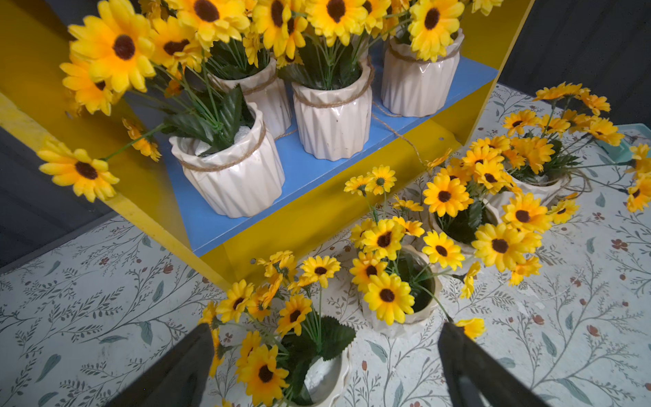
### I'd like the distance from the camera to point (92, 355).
32 centimeters

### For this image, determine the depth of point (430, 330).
30 centimeters

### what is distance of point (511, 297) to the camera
31 centimeters

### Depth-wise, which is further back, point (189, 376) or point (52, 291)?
point (52, 291)

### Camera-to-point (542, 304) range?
30 centimeters

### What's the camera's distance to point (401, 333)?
26 centimeters

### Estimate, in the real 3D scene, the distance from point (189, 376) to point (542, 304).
40 centimeters

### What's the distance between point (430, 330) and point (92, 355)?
46 centimeters

